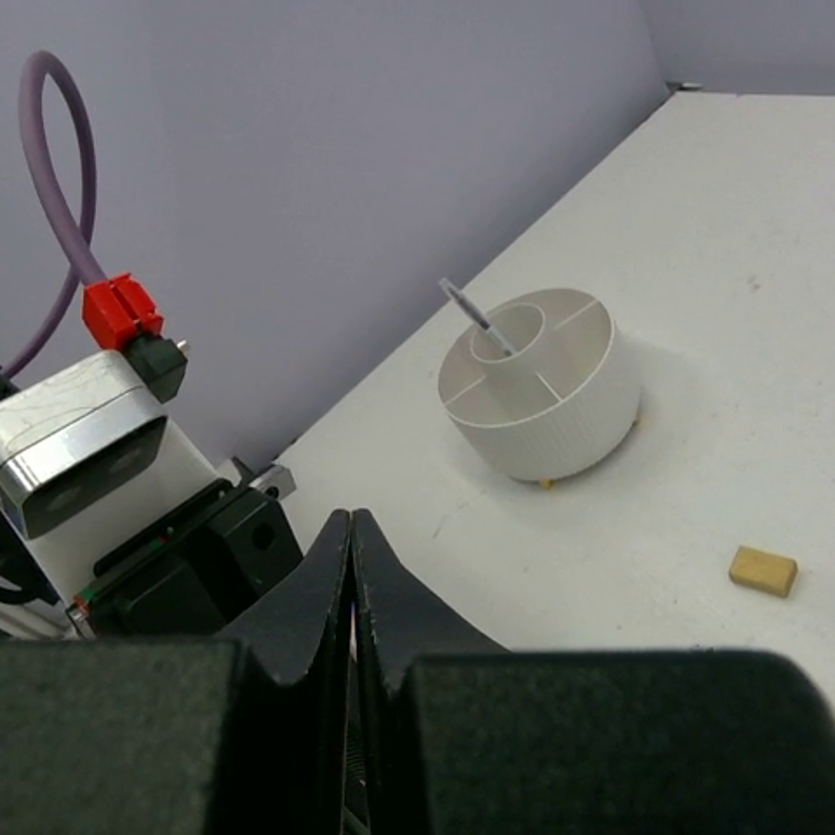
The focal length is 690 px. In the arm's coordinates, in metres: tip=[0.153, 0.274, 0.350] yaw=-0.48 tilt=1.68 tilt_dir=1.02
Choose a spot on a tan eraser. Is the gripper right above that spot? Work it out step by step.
Tan eraser: at (764, 569)
Going straight down, the gripper lands: below the image
Gap right in the image ≈ 0.082 m
Gap up in the image ≈ 0.150 m
Image right, in the arm's axes = (cos(yaw), sin(yaw)) = (cos(-0.48), sin(-0.48)) = (0.887, -0.462)
Image up, in the arm's axes = (-sin(yaw), cos(yaw)) = (0.462, 0.887)
Move = gap right · image right + gap up · image up = 0.082 · (0.887, -0.462) + 0.150 · (0.462, 0.887) = (0.142, 0.095) m
Goal = tip + move = (0.153, 0.274) + (0.142, 0.095) = (0.295, 0.369) m
Distance to move = √(0.142² + 0.095²) = 0.171 m
Lined up (within 0.02 m)? 0.171 ≥ 0.02, so no
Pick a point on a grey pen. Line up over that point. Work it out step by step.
Grey pen: at (468, 310)
Going straight down, the gripper lands: below the image
Gap right in the image ≈ -0.028 m
Gap up in the image ≈ 0.365 m
Image right, in the arm's axes = (cos(yaw), sin(yaw)) = (cos(-0.48), sin(-0.48)) = (0.887, -0.462)
Image up, in the arm's axes = (-sin(yaw), cos(yaw)) = (0.462, 0.887)
Move = gap right · image right + gap up · image up = -0.028 · (0.887, -0.462) + 0.365 · (0.462, 0.887) = (0.144, 0.337) m
Goal = tip + move = (0.153, 0.274) + (0.144, 0.337) = (0.297, 0.611) m
Distance to move = √(0.144² + 0.337²) = 0.366 m
Lined up before moving (within 0.02 m)? 0.366 ≥ 0.02, so no
